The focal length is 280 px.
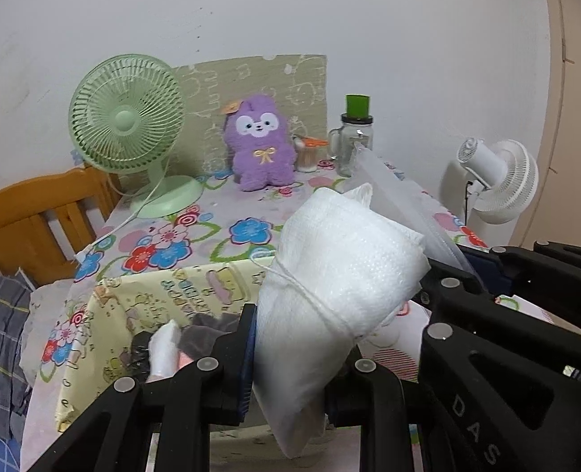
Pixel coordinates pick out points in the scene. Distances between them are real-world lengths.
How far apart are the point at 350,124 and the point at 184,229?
0.398 meters

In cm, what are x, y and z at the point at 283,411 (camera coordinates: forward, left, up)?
(7.6, 0.2, -5.7)

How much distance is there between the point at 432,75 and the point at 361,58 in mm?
240

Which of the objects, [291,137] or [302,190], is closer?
[302,190]

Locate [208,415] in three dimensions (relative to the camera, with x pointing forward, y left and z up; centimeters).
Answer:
(6.2, 2.2, -5.0)

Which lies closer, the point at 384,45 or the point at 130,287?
the point at 130,287

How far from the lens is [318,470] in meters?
0.163

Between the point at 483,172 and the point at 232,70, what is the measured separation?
73.5cm

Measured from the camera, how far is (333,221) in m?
0.092

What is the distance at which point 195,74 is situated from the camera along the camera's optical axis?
52.5 cm

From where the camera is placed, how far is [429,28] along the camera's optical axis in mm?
537

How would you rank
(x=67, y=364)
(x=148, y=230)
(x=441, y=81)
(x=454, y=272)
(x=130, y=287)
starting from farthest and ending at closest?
(x=441, y=81)
(x=148, y=230)
(x=130, y=287)
(x=67, y=364)
(x=454, y=272)

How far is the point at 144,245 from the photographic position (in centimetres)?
42.9

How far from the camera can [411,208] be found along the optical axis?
4.61 inches

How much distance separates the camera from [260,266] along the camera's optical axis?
0.237m

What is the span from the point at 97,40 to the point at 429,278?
2.478 feet

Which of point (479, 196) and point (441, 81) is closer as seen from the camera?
point (441, 81)

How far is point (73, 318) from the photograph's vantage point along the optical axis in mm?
288

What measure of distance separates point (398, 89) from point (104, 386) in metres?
0.846

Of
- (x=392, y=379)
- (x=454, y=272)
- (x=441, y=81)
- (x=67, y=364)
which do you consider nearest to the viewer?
(x=392, y=379)

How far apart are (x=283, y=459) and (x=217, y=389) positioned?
17.2cm

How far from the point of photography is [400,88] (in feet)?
2.100

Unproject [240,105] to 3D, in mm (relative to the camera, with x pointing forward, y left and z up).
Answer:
(562, 110, 294)
